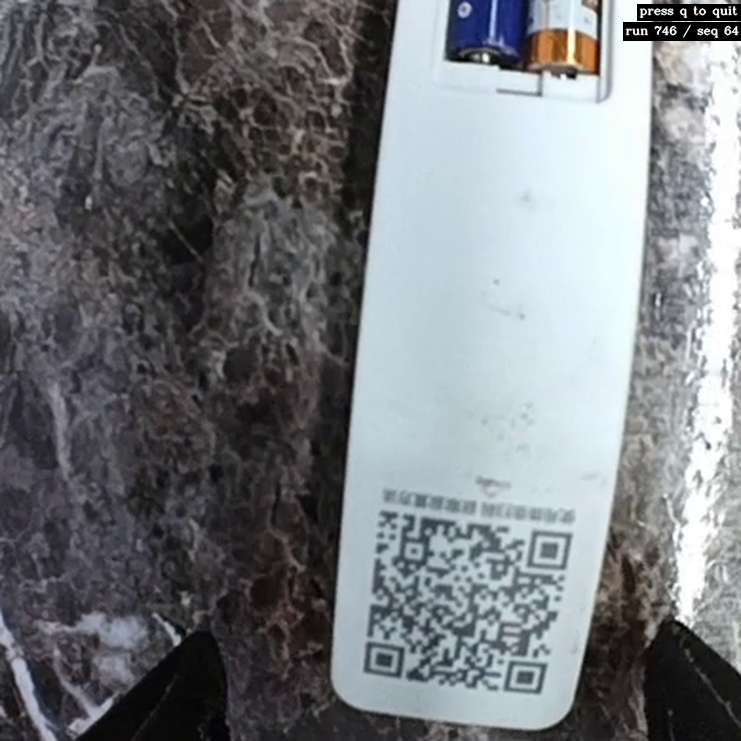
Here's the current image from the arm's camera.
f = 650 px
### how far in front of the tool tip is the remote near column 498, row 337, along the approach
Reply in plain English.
1.0 centimeters from the fingertips.

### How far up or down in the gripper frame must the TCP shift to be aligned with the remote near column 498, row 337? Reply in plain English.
Go 5.2 centimeters up.

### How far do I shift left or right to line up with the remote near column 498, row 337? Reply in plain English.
0.7 centimeters right.

